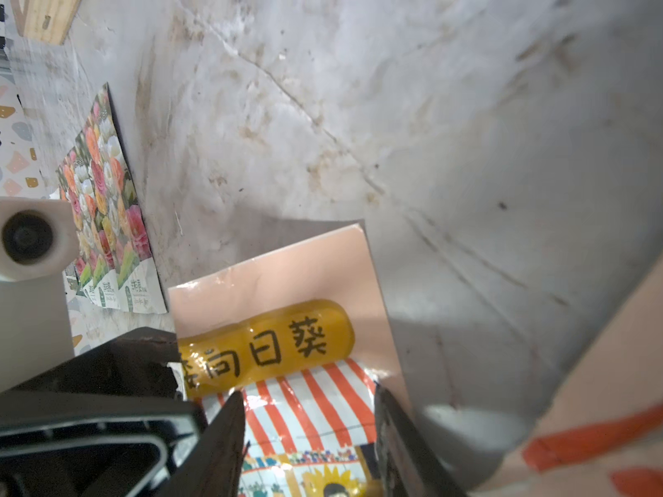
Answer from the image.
point-to-point distance the surface at (170, 136)–the raised pink packet seen at (283, 300) - 123 mm
depth to the raised pink packet seen at (283, 300) - 97 mm
estimated 3D distance, the surface at (371, 477) to the surface at (434, 284) - 71 mm
lens-to-surface at (252, 66) distance - 103 mm
distance camera to the surface at (434, 284) - 78 mm
measured depth of the surface at (321, 216) - 97 mm
point-to-point distance the surface at (394, 112)–the surface at (321, 216) - 38 mm
distance camera to the surface at (170, 136) - 153 mm
